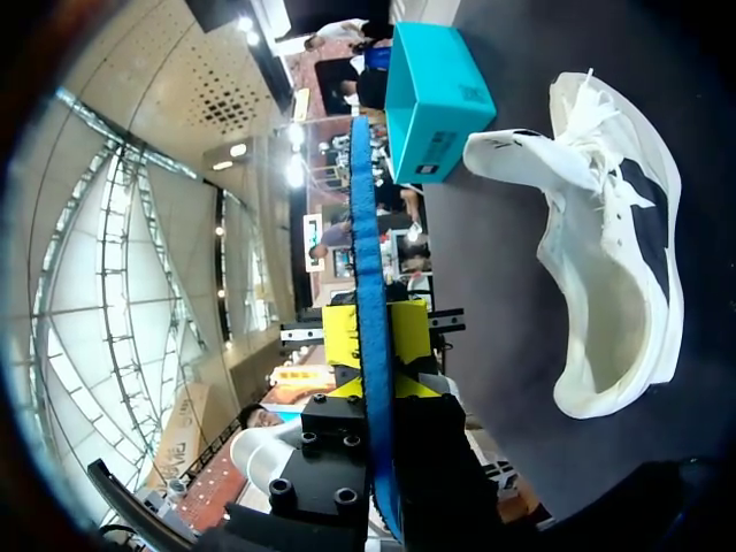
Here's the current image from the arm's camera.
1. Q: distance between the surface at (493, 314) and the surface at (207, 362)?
about 5.723 m
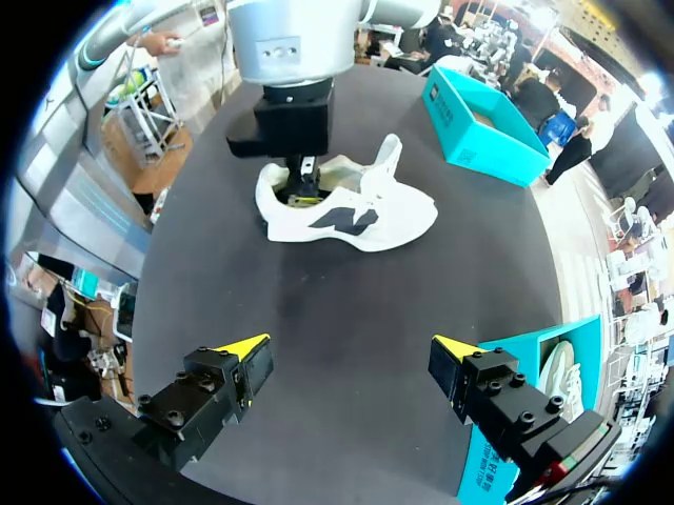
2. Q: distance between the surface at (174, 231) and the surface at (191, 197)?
about 0.082 m
